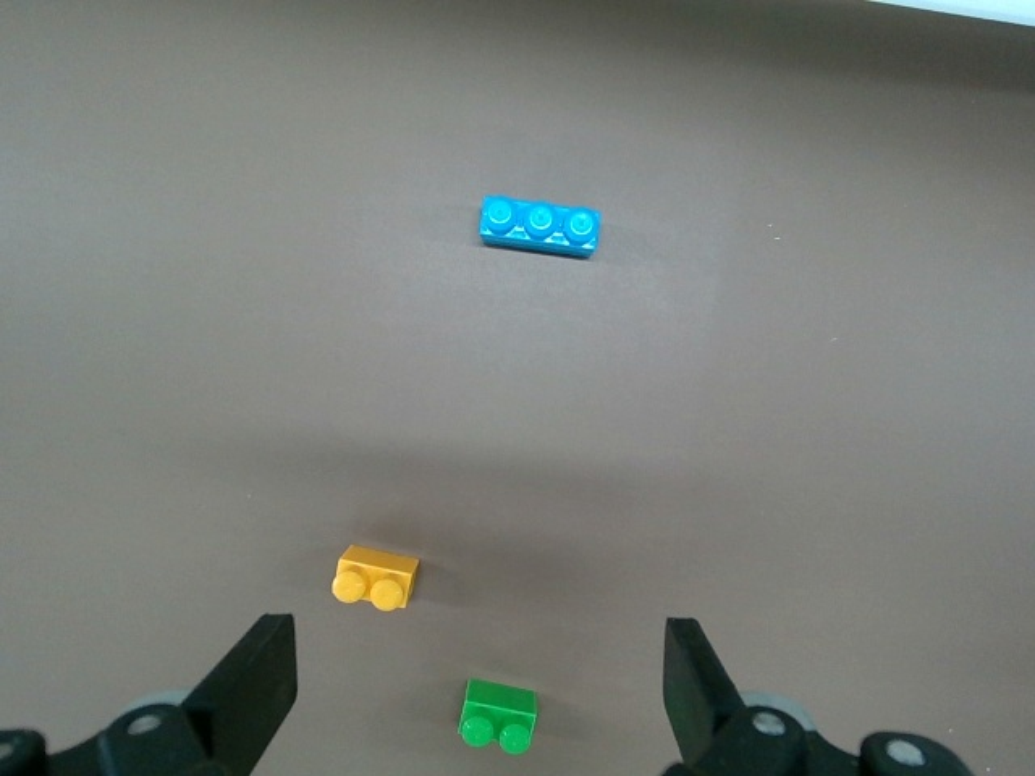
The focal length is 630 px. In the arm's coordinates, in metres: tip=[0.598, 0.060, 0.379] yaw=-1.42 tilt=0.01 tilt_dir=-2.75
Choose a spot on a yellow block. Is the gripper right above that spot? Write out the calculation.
Yellow block: pixel (372, 574)
Spot straight below the gripper: (510, 421)
Gap right in the image: about -0.115 m
Gap up in the image: about -0.120 m
Image right, in the arm's axes = (cos(yaw), sin(yaw)) = (cos(-1.42), sin(-1.42)) = (0.150, -0.989)
Image up, in the arm's axes = (-sin(yaw), cos(yaw)) = (0.989, 0.150)
Move = gap right * image right + gap up * image up = -0.115 * (0.150, -0.989) + (-0.120) * (0.989, 0.150) = (-0.136, 0.096) m
New position = tip + move = (0.598, 0.060) + (-0.136, 0.096) = (0.462, 0.156) m
Length of the move = sqrt((-0.136)^2 + 0.096^2) = 0.166 m
Lined up (within 0.02 m)? 0.166 >= 0.02, so no
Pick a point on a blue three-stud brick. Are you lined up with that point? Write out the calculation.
Blue three-stud brick: pixel (540, 227)
Spot straight below the gripper: (510, 421)
Gap right in the image: about 0.027 m
Gap up in the image: about 0.160 m
Image right, in the arm's axes = (cos(yaw), sin(yaw)) = (cos(-1.42), sin(-1.42)) = (0.150, -0.989)
Image up, in the arm's axes = (-sin(yaw), cos(yaw)) = (0.989, 0.150)
Move = gap right * image right + gap up * image up = 0.027 * (0.150, -0.989) + 0.160 * (0.989, 0.150) = (0.162, -0.003) m
New position = tip + move = (0.598, 0.060) + (0.162, -0.003) = (0.760, 0.057) m
Length of the move = sqrt(0.162^2 + (-0.003)^2) = 0.162 m
Lined up (within 0.02 m)? 0.162 >= 0.02, so no
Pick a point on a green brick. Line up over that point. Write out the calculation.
Green brick: pixel (502, 712)
Spot straight below the gripper: (510, 421)
Gap right in the image: about -0.010 m
Gap up in the image: about -0.243 m
Image right, in the arm's axes = (cos(yaw), sin(yaw)) = (cos(-1.42), sin(-1.42)) = (0.150, -0.989)
Image up, in the arm's axes = (-sin(yaw), cos(yaw)) = (0.989, 0.150)
Move = gap right * image right + gap up * image up = -0.010 * (0.150, -0.989) + (-0.243) * (0.989, 0.150) = (-0.242, -0.027) m
New position = tip + move = (0.598, 0.060) + (-0.242, -0.027) = (0.356, 0.033) m
Length of the move = sqrt((-0.242)^2 + (-0.027)^2) = 0.244 m
Lined up already (within 0.02 m)? 0.244 >= 0.02, so no
